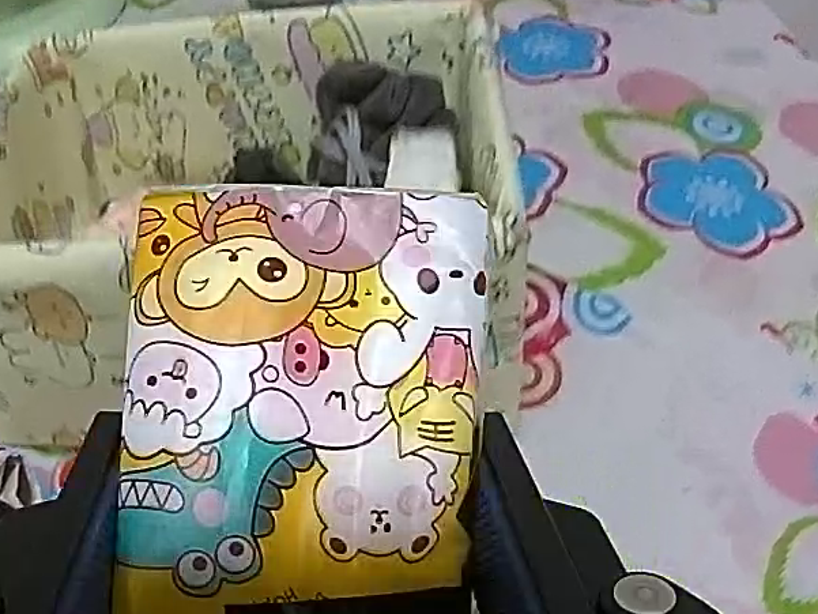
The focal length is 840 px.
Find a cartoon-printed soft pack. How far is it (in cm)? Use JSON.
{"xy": [306, 332], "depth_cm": 10.7}
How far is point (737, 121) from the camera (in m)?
0.41
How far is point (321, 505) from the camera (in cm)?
9.7
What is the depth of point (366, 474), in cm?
9.9
